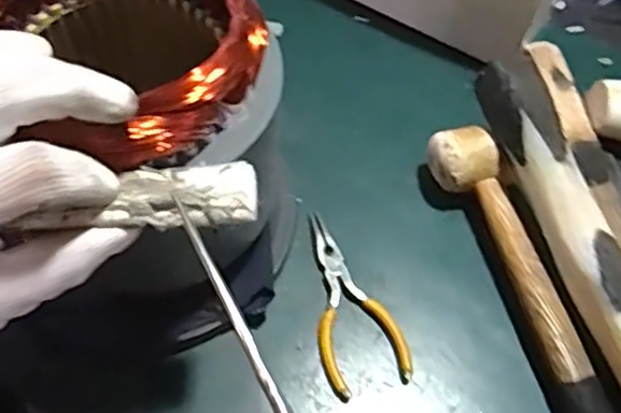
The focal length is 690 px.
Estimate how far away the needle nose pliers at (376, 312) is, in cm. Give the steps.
Edge pixels: (310, 216), (407, 383)
True size across the line of sight ≈ 12.2 cm
Size in the image = √((407 - 310)² + (383 - 216)²) = 193 px
Distance = focal length · true size / size in the image = 690 · 12.2 / 193 = 43.6 cm
